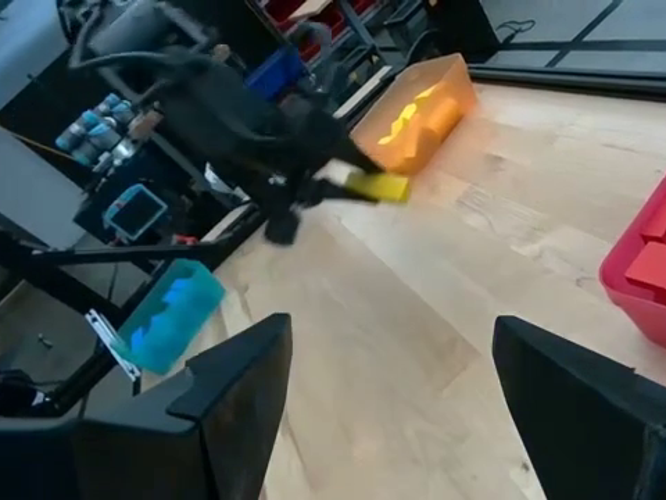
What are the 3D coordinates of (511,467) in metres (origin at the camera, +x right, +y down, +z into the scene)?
(0.121, 0.148, 0.296)

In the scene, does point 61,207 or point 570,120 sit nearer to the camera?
point 570,120

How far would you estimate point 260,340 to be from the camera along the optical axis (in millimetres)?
86

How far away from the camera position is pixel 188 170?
294.0 centimetres

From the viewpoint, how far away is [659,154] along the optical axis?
379mm

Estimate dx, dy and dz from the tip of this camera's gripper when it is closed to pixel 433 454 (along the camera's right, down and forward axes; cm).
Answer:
(6.1, 13.8, 23.0)

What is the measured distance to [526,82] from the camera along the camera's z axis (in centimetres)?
58.7

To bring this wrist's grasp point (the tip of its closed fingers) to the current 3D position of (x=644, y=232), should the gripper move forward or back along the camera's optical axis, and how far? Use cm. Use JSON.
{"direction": "forward", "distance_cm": 16.7}

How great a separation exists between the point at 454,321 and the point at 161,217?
2.60 meters

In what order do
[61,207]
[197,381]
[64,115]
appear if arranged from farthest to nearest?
[61,207], [64,115], [197,381]

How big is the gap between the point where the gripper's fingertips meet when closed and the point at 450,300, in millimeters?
337

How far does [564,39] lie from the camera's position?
223.1cm

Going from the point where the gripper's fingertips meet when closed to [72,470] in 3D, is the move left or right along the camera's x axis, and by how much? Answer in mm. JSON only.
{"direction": "left", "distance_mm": 37}

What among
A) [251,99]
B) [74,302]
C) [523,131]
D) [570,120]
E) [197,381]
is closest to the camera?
[197,381]

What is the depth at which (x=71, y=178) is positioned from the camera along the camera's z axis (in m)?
4.76

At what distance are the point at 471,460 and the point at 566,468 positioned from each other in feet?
0.90

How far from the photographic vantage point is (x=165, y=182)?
280.1cm

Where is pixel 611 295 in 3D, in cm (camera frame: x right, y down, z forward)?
(17.1, 2.8, 26.5)

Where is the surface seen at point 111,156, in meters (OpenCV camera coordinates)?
(-1.249, -0.530, 2.590)

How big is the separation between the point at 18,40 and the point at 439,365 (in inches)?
210.24

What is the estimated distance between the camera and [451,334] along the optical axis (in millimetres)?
402

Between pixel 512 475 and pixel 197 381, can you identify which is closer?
pixel 197 381

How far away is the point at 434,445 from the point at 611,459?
1.009ft

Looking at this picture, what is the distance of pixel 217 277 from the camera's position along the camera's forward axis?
835 mm

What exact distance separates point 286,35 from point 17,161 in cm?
298.0

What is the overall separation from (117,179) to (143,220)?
26.4cm

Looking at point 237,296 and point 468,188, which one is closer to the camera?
point 468,188
